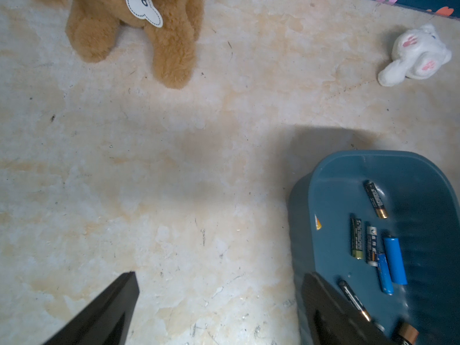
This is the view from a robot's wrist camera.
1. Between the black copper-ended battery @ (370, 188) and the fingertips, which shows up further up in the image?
the black copper-ended battery @ (370, 188)
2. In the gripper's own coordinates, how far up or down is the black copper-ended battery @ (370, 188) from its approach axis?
1.7 in down
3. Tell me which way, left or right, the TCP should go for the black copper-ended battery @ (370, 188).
right
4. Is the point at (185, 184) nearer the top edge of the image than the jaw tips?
yes
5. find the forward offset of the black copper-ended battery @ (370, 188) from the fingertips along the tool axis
about 5.9 in
